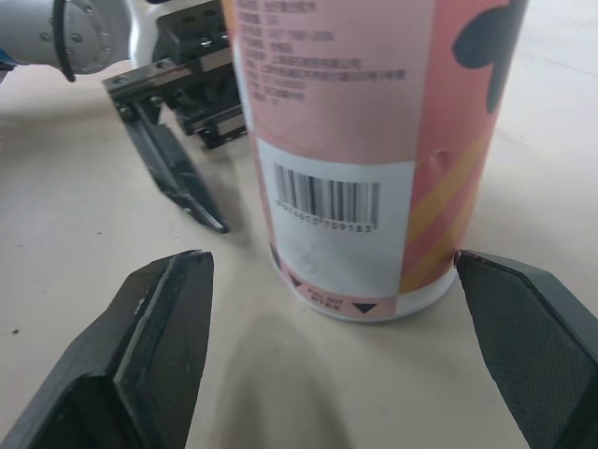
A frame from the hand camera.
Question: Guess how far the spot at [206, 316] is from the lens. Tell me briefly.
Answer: Estimated at 0.094 meters.

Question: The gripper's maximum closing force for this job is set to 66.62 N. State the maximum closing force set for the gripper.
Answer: The maximum closing force is set to 66.62 N.

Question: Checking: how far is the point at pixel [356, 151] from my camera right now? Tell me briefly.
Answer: Its depth is about 0.071 meters.

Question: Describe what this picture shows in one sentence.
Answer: A pink cylindrical container with a barcode label stands on a pale surface between two dark gripper fingers, with another robot gripper behind it on the left.

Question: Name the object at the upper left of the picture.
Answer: A robot arm with a black gripper

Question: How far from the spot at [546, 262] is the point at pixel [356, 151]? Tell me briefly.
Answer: Looks like 0.087 meters.

